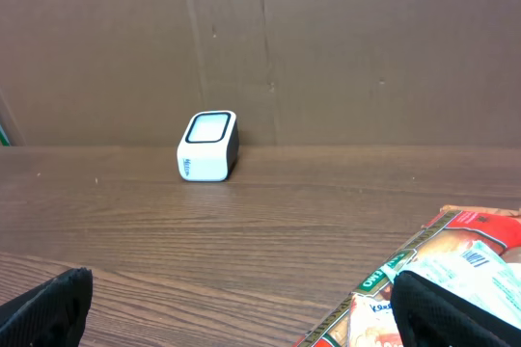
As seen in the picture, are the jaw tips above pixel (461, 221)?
No.
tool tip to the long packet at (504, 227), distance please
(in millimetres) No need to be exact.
The gap is 311 mm.
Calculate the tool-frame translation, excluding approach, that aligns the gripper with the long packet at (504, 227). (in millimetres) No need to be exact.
You'd move 243 mm to the right and 95 mm down.
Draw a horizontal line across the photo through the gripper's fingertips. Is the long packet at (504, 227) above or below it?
In the photo, the long packet at (504, 227) is above the gripper's fingertips.
